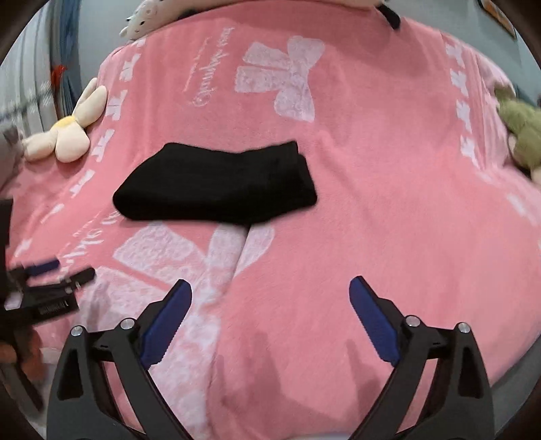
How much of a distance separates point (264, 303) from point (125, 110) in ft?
2.23

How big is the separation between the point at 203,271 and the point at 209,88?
461 millimetres

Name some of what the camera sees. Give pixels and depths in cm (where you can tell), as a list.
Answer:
- flower plush [64,135]
- pants [216,186]: 28.4 cm
- pink blanket [372,203]: 24.4 cm

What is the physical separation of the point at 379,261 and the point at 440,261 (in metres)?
0.07

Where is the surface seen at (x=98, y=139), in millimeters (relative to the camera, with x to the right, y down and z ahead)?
(-577, -276, 489)

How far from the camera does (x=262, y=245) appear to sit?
23.8cm

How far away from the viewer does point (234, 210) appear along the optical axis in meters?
0.27

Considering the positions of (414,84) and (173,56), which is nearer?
(414,84)

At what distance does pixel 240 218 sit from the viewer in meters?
0.27

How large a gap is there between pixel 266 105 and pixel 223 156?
0.636 feet

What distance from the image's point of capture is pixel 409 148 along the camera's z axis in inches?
14.54

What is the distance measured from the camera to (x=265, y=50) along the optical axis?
423 millimetres

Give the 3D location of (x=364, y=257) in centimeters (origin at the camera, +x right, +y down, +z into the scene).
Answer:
(9.3, 3.5, 18.7)

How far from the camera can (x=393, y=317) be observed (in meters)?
0.07

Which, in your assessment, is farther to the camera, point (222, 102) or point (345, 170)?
point (222, 102)

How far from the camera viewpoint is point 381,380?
100 mm

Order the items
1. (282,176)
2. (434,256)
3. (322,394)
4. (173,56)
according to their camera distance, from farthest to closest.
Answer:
(173,56) > (282,176) > (434,256) > (322,394)

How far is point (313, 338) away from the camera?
140 millimetres
